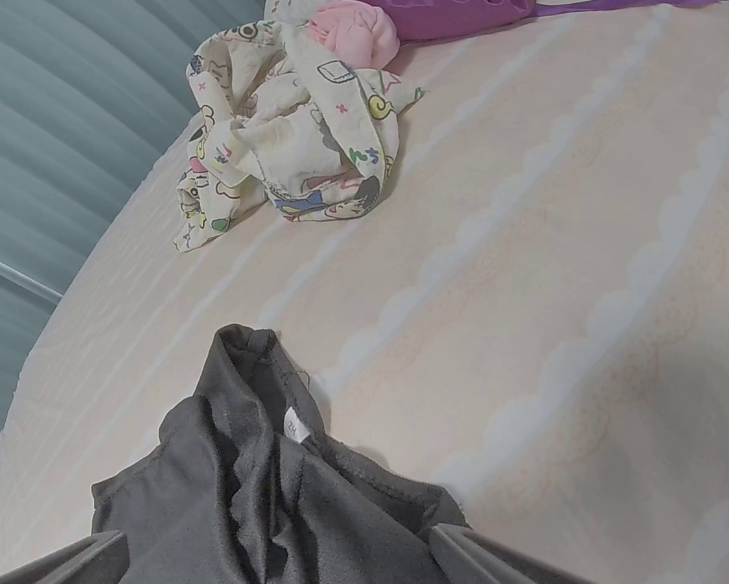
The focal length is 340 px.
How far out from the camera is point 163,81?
114.3cm

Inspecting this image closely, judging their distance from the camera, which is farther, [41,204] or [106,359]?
[41,204]

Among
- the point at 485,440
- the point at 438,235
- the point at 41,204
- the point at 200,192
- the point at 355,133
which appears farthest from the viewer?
the point at 41,204

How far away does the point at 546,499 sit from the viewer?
0.097m

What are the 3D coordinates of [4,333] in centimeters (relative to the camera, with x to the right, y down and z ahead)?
(-178.8, 10.4, 106.8)

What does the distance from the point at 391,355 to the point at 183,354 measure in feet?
0.605

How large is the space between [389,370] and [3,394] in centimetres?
233.6

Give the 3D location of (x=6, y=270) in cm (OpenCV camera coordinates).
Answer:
(-158.8, -20.6, 99.5)

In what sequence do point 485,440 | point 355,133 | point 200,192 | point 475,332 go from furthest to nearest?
point 200,192 > point 355,133 > point 475,332 > point 485,440

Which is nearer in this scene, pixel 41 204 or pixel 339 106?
pixel 339 106

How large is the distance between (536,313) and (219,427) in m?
0.162

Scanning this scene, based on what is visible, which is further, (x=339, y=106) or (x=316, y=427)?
(x=339, y=106)

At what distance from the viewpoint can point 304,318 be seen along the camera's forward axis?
19.9 centimetres

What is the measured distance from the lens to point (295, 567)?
0.094 meters

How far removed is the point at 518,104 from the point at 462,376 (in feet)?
0.611

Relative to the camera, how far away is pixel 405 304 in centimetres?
17.1

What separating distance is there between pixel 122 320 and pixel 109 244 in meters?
0.573

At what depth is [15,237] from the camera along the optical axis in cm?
98.7

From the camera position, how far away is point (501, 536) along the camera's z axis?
0.095m

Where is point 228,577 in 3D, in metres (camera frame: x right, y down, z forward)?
(-0.049, 0.114, 0.097)

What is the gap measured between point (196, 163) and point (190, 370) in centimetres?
20.1

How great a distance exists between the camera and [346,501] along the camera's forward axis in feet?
0.352

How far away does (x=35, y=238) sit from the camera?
3.452 feet
